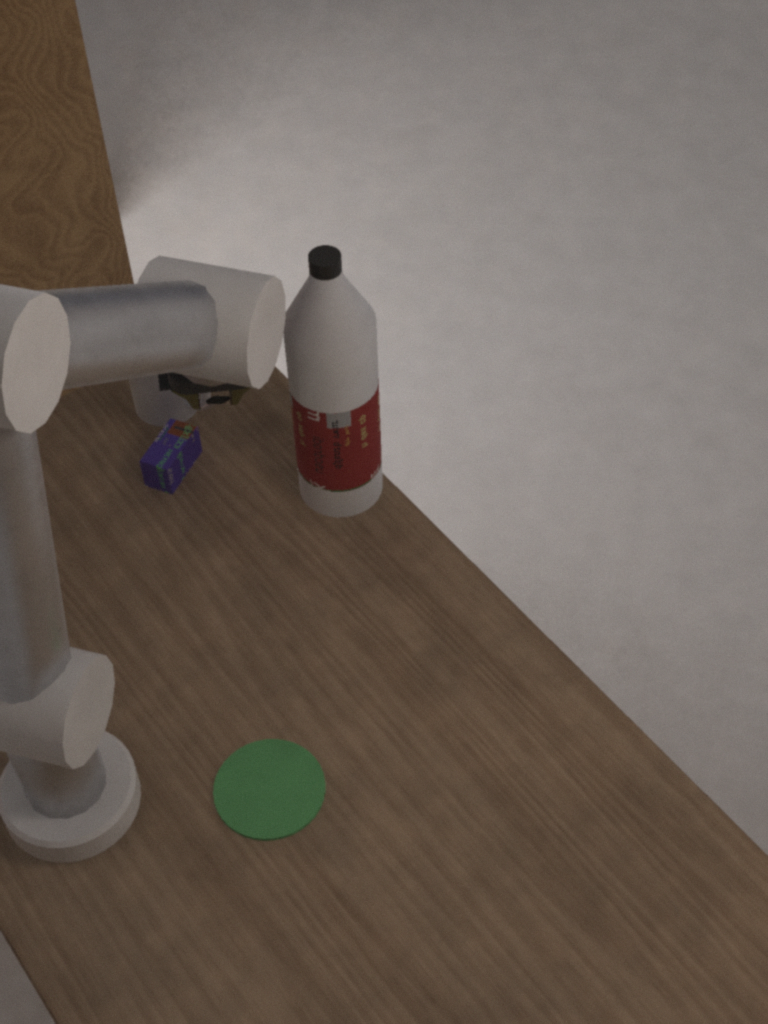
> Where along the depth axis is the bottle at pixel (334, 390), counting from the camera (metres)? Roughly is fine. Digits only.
1.3
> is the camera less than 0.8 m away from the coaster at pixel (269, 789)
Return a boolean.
false
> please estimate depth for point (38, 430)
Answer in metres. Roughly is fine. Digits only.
1.6
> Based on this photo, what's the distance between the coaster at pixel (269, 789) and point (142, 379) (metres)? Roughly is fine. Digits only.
0.5
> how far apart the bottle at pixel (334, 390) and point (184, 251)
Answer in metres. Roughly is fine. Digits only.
1.5
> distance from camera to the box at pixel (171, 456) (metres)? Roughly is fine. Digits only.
1.5
